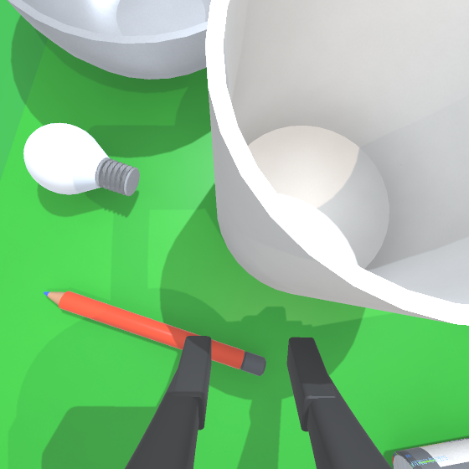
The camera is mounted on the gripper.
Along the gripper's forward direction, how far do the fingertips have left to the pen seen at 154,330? About 1.5 cm.
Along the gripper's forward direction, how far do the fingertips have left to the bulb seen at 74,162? About 2.8 cm.
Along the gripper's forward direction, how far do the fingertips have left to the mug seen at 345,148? About 6.4 cm.
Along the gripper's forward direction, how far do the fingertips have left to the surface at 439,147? About 2.2 cm.
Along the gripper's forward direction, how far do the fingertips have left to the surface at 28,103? About 7.0 cm.
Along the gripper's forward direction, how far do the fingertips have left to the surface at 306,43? About 1.7 cm.
